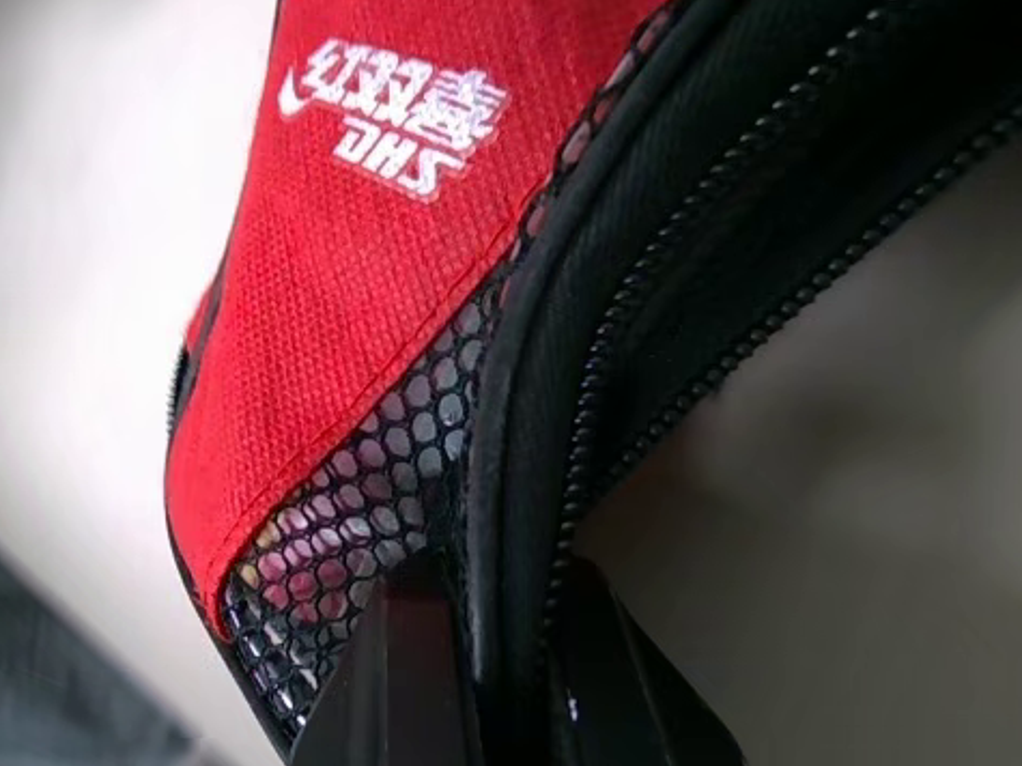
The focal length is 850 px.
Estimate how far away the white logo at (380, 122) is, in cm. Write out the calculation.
Real size ~ 1.5 cm
Opposite edges: (358, 167), (412, 59)
Size in the image = sqrt((412 - 358)**2 + (167 - 59)**2) = 121 px
Distance from the camera = focal length * real size / size in the image = 850 * 1.5 / 121 = 10.5 cm
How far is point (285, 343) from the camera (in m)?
0.109
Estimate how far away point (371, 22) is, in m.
0.113
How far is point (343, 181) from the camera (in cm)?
10.9
